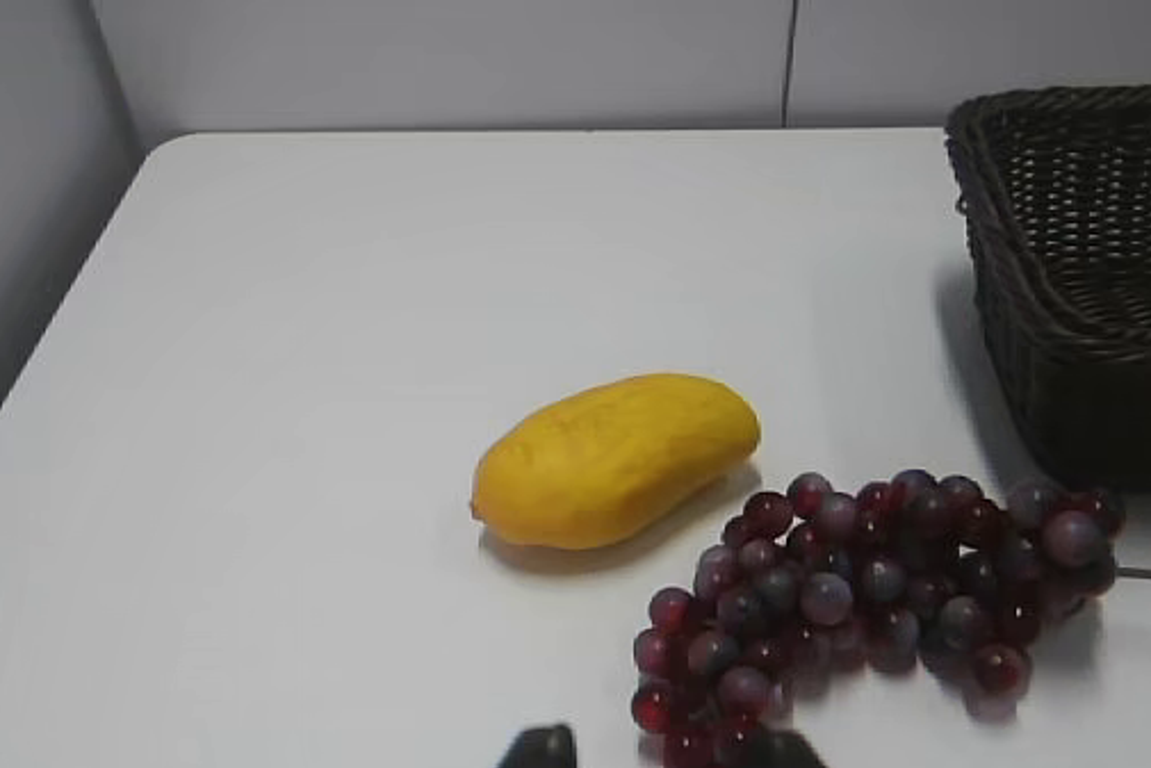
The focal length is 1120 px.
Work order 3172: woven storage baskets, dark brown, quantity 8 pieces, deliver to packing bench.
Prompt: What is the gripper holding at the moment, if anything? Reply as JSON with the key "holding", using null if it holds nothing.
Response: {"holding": null}

Prompt: 15 cm of clearance, enough for the yellow-tan fruit at 614,461?
Response: yes

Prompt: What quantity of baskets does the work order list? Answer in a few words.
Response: 8 pieces

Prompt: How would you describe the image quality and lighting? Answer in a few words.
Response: Slightly soft, with dim, even lighting

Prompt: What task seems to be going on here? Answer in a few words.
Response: Probably picking up fruit, perhaps for the basket

